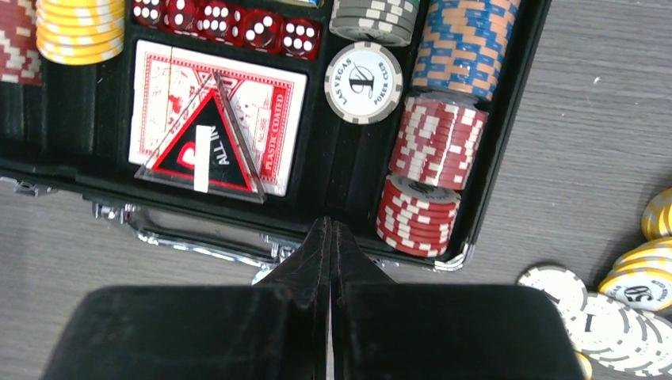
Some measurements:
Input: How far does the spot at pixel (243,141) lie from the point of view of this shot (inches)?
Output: 7 in.
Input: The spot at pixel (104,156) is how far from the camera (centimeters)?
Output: 20 cm.
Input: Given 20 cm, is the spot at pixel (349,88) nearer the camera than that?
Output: Yep.
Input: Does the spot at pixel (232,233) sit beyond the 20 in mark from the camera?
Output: Nope.
